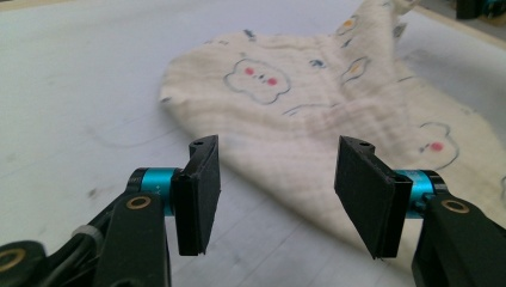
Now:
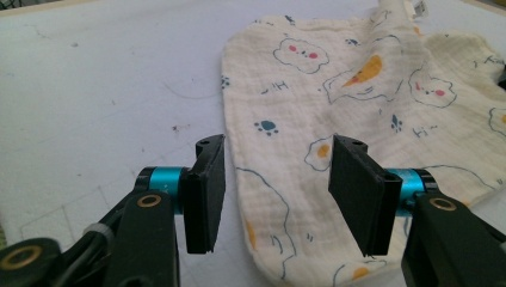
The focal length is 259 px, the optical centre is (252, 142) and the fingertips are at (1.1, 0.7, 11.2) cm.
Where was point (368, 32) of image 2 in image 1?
[335, 51]
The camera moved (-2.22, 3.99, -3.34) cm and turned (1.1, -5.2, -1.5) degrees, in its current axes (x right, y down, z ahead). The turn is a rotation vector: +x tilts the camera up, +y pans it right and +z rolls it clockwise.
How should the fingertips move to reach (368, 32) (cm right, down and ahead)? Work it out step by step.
Same point in image 1: (335, 51)
Lens distortion: small
Corrected for the turn = (335, 51) rotated by (-1.1, 5.2, 1.5) degrees = (364, 56)
Shift in y = 56 - 32 = 24 px
Pixels from centre = 56 - 142 = -86 px
Depth = (focal length × move down - pixels from centre × move ahead) / shift = (259 × 3.99 - (-86) × (-3.34)) / 24 = (1033.41 - 287.24) / 24 = 746.17 / 24 = 31.1 cm
Right of the camera = (x - centre x) × depth / focal length = (368 - 252) × 31.1 / 259 = 13.9 cm
Down from the camera = (y - centre y) × depth / focal length = (32 - 142) × 31.1 / 259 = -13.2 cm
From the fingertips = (right, down, depth) - fingertips = (13.9, -13.2, 31.1) - (1.1, 0.7, 11.2) = (12.8, -13.9, 19.9) cm
Between the fingers? no
